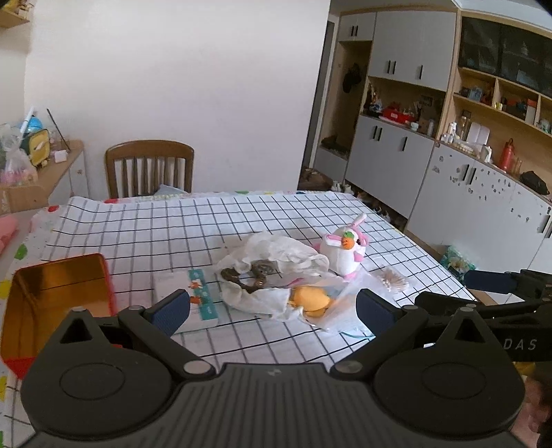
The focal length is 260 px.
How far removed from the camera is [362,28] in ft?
7.021

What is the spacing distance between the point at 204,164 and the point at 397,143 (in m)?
1.839

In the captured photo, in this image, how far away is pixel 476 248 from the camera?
5.228 ft

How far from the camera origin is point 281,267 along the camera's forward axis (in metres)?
0.457

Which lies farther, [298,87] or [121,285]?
[298,87]

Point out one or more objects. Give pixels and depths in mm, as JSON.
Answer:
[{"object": "checked cloth", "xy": [172, 224], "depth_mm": 561}]

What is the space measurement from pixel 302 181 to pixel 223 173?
1779 millimetres

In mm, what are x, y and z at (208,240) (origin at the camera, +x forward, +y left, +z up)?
(533, 136, -23)

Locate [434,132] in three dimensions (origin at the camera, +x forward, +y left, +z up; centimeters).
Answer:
(186.2, -143.0, 86.1)

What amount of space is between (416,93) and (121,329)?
9.637ft

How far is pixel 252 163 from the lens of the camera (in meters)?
1.465

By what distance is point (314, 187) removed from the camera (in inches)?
116.13

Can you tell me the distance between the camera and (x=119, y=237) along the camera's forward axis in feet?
1.589

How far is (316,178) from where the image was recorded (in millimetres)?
3181

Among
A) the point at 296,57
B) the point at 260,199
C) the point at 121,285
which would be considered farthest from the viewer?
the point at 296,57

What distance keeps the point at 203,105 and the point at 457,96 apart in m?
2.019

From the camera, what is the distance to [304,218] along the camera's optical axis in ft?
2.250

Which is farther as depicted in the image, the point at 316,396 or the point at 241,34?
the point at 241,34
